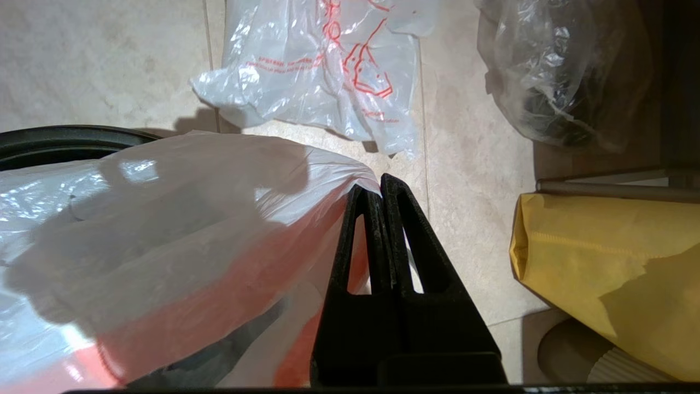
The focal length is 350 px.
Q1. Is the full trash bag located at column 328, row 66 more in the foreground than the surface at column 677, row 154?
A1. yes

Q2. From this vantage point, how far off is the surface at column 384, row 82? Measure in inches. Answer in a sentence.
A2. From where the picture was taken, the surface at column 384, row 82 is about 17.5 in away.

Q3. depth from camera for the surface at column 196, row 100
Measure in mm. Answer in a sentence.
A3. From the viewpoint of this photo, the surface at column 196, row 100 is 455 mm away.

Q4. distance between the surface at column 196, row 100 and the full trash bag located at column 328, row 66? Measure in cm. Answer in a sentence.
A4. The surface at column 196, row 100 and the full trash bag located at column 328, row 66 sit about 18.2 cm from each other.

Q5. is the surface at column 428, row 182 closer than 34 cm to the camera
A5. no

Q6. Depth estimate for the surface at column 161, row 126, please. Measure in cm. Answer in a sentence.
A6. From the lens, the surface at column 161, row 126 is about 44.6 cm away.

